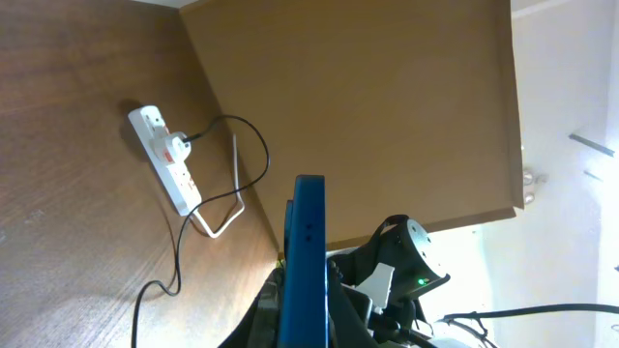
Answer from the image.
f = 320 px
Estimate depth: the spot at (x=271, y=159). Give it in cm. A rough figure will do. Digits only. 96
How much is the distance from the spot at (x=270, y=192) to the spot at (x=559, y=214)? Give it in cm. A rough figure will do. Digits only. 258
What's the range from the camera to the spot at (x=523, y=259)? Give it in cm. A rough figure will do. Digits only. 269
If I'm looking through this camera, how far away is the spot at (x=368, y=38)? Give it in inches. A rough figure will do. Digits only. 31
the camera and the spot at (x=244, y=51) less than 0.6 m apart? no
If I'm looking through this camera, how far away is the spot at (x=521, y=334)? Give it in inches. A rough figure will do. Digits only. 114
